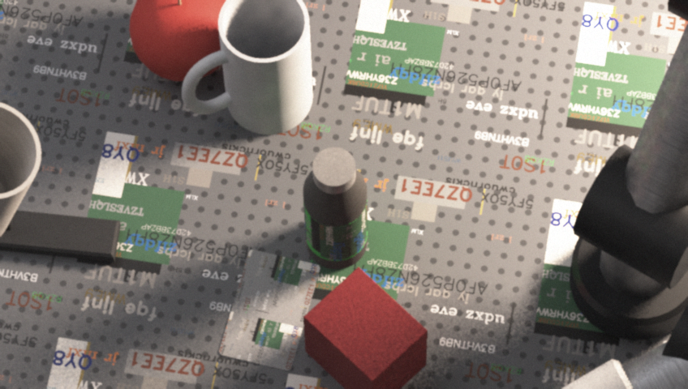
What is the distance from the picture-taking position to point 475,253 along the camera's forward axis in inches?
80.25

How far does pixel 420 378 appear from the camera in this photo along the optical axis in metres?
1.997

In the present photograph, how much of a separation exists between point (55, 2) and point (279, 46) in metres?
0.183

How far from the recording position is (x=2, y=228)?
181.3 centimetres

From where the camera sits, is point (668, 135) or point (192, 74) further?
point (192, 74)

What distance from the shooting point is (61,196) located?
6.765 ft

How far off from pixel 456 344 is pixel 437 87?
0.210m

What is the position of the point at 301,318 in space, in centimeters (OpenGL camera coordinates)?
(-3.1, -9.0, -201.7)

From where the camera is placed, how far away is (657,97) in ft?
6.099

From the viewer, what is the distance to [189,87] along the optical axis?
2.009m

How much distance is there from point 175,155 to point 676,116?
16.43 inches

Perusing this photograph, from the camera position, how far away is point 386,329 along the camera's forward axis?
1942mm

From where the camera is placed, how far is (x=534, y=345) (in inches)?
79.00

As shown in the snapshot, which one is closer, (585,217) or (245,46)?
(585,217)

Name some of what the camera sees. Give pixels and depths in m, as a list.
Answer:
- card (269,309): 2.020 m
- bottle (335,210): 1.949 m

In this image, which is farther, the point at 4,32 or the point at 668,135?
the point at 4,32

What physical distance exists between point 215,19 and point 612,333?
37.2 cm

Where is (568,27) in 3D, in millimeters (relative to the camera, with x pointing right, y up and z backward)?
(171, 128, -2118)
